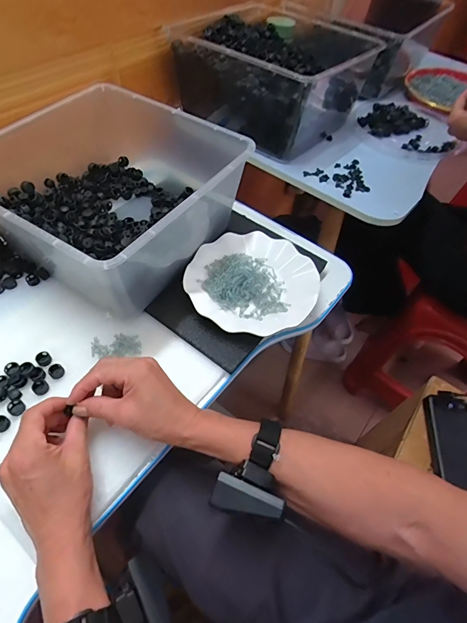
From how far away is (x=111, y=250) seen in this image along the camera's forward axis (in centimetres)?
51.2

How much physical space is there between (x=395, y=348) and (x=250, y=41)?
1005 millimetres

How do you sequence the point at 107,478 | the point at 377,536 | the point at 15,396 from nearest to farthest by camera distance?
1. the point at 377,536
2. the point at 107,478
3. the point at 15,396

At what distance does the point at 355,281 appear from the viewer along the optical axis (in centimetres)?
104.5

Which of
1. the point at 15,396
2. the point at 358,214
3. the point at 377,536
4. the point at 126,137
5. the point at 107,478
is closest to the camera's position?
the point at 377,536

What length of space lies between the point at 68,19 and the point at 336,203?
470 mm

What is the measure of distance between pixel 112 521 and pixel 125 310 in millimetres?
273

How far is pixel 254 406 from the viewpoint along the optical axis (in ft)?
3.72

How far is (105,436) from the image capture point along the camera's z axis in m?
0.42

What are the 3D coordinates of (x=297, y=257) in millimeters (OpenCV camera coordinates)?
(97, -82, 559)

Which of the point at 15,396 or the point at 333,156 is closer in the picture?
the point at 15,396

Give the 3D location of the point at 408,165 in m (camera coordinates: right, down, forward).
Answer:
(0.324, -0.271, 0.686)

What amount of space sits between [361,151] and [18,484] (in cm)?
74.8

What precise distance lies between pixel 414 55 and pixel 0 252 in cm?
118.9

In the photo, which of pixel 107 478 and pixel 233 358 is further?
pixel 233 358

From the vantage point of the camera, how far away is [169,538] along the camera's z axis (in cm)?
40.9

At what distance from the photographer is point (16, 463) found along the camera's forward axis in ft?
1.07

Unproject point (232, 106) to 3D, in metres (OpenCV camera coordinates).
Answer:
(-0.001, -0.358, 0.647)

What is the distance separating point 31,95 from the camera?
0.55 metres

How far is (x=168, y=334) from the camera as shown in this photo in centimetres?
49.9

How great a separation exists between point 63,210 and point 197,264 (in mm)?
226

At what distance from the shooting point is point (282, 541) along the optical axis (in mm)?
403

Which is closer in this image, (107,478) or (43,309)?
(107,478)
